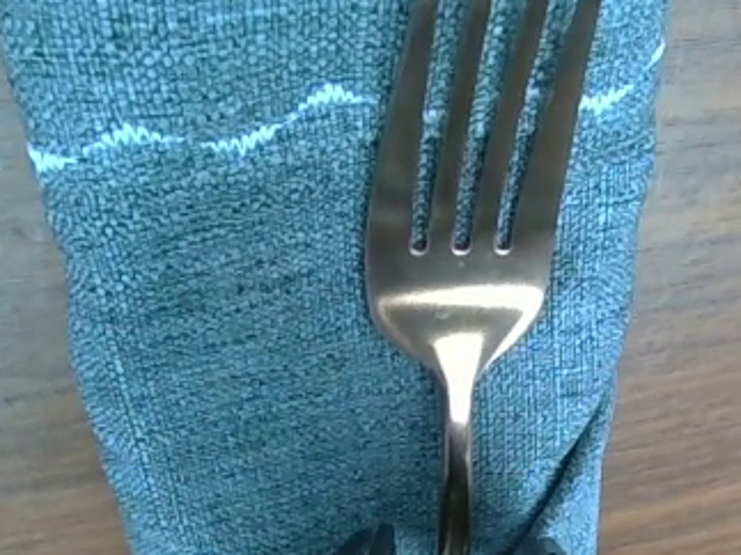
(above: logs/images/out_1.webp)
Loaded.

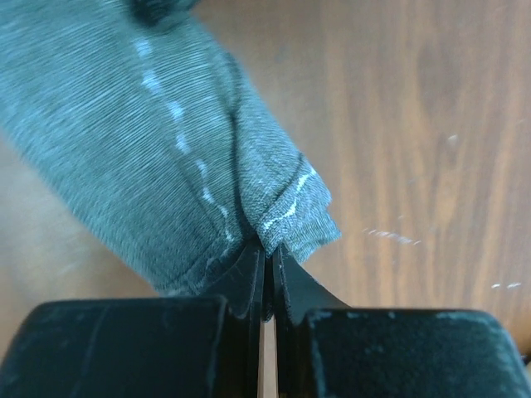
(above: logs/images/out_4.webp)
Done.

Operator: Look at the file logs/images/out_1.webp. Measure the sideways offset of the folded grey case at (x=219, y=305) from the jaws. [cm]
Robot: With respect to the gripper tips, the lateral displacement of the folded grey case at (x=219, y=305) is 3.2 cm left.
